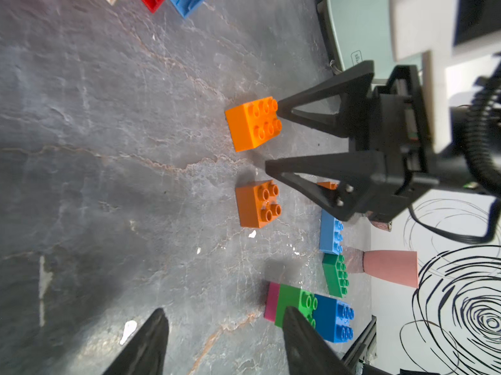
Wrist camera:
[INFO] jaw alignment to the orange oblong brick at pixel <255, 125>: 2 cm to the right / 6 cm up.
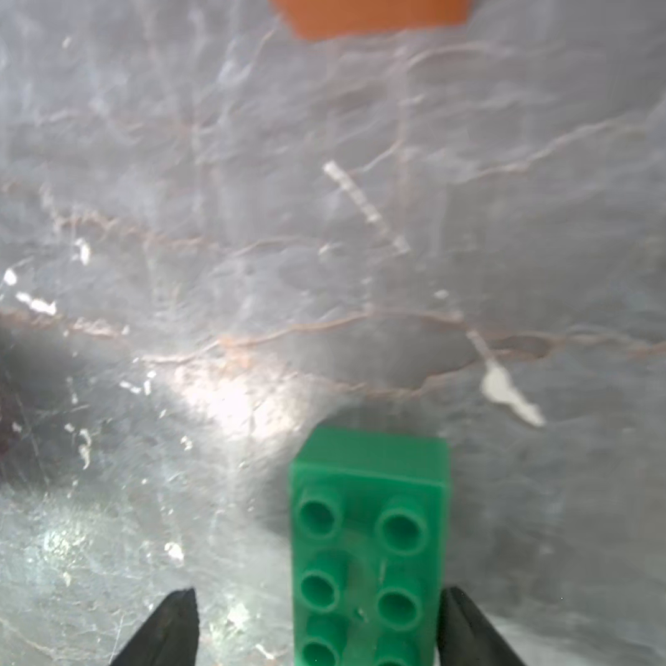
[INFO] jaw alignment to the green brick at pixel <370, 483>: 1 cm to the right / 3 cm up.
